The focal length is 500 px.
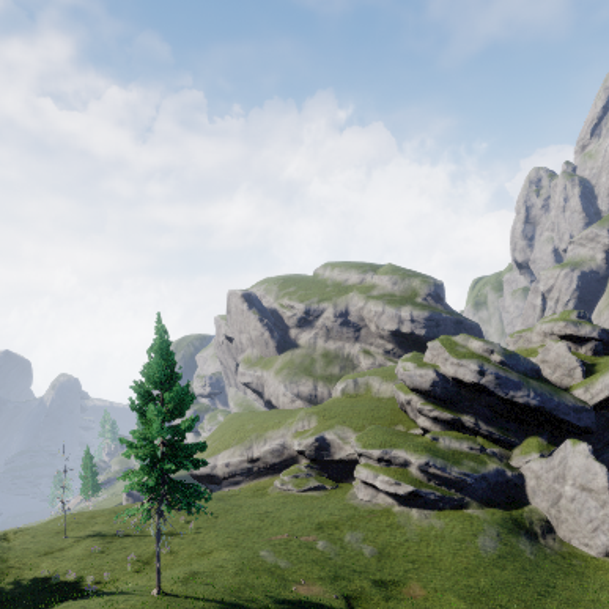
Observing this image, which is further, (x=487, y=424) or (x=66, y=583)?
(x=487, y=424)

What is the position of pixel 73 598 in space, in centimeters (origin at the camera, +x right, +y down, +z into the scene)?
(-1392, 1775, 2779)

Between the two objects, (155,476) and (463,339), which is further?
(463,339)

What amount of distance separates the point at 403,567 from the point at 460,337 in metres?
26.0

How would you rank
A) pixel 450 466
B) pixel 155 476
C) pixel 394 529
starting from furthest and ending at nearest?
1. pixel 450 466
2. pixel 394 529
3. pixel 155 476

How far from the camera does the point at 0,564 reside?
108ft

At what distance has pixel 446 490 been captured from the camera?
1687 inches

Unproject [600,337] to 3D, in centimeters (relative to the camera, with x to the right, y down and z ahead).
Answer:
(3238, 409, 5590)

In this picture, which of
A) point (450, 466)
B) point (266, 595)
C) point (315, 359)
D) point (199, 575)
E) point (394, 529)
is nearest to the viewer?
point (266, 595)

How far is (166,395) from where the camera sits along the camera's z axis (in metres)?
26.8

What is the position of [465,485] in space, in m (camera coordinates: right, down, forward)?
(14.14, 16.21, 42.94)

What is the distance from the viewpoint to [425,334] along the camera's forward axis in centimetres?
7147

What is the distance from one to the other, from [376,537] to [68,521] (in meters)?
27.5

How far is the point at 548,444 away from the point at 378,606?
86.1ft

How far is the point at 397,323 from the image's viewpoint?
241ft

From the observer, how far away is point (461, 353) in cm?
5010

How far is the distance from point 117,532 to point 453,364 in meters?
33.9

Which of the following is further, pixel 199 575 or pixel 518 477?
pixel 518 477

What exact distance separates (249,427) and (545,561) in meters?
35.5

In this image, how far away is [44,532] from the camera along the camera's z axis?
1567 inches

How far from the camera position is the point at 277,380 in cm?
7469

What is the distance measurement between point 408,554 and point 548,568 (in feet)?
33.8

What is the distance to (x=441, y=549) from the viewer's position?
36.0 meters
